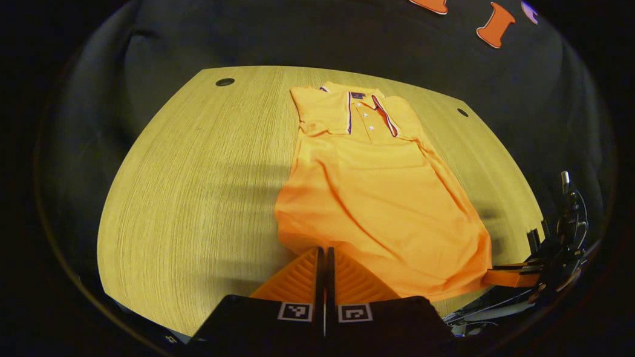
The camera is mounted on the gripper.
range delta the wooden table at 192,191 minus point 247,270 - 0.050 metres
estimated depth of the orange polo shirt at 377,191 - 0.281 metres
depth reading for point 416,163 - 0.332 metres
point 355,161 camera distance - 0.313 metres
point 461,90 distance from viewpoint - 0.606 metres
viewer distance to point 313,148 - 0.310 metres
